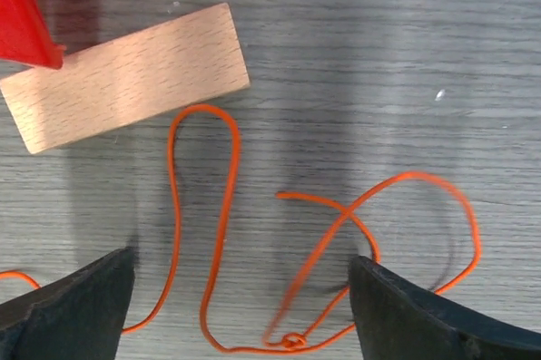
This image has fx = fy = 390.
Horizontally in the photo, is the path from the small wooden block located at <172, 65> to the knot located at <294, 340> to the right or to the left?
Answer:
Right.
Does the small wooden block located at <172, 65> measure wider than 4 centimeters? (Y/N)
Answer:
N.
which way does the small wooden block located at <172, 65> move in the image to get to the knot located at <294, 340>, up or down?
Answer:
Down.
